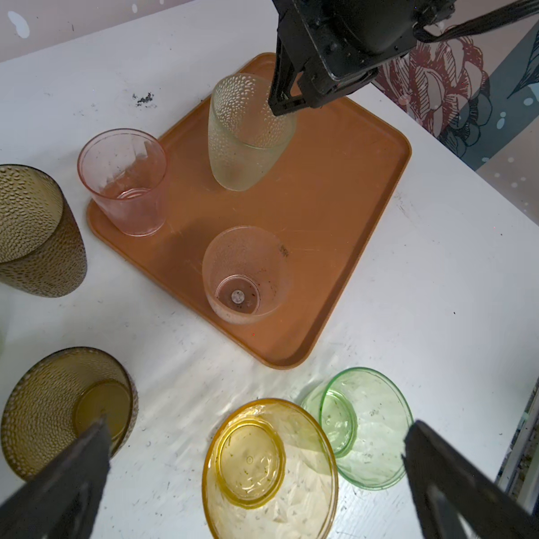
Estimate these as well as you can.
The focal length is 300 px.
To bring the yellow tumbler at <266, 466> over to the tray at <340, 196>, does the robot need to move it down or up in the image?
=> Up.
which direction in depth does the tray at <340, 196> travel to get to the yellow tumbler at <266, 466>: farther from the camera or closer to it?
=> Closer.
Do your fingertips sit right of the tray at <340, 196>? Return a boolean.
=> False
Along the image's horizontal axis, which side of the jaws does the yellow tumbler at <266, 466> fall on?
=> Right.
